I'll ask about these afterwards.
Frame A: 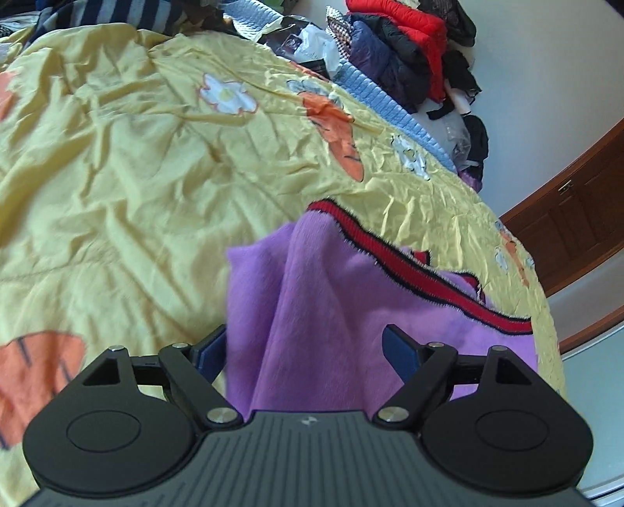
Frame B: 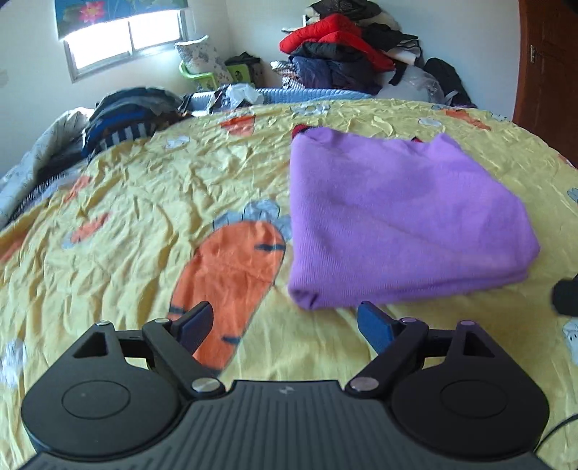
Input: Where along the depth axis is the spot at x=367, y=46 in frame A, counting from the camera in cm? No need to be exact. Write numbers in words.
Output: One hundred one centimetres.
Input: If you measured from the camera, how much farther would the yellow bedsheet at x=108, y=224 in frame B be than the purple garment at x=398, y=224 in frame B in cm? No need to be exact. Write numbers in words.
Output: Ten centimetres.
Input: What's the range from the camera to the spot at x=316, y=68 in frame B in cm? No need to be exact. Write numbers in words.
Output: One hundred twenty-eight centimetres.
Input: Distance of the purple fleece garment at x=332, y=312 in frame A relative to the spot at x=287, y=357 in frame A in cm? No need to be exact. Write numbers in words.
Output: Four centimetres.
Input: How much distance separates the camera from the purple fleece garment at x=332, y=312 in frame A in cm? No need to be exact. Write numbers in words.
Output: Fifteen centimetres.
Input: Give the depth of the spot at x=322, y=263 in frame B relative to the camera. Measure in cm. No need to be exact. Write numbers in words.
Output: Nineteen centimetres.
